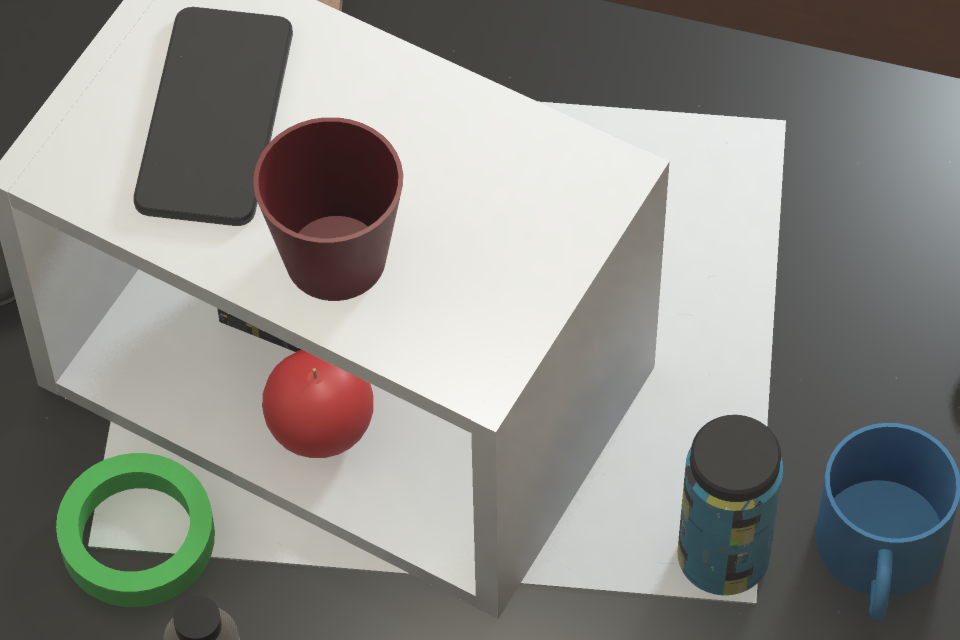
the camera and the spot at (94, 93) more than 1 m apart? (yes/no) yes
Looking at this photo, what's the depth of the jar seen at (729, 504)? 2.04 m
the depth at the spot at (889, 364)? 2.25 m
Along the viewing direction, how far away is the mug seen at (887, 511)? 2.18 m
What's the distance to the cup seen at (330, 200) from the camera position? 1.99 m
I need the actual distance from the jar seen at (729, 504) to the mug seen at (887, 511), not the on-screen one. 0.19 m
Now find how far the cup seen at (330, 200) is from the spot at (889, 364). 0.47 m
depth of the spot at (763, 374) 2.24 m
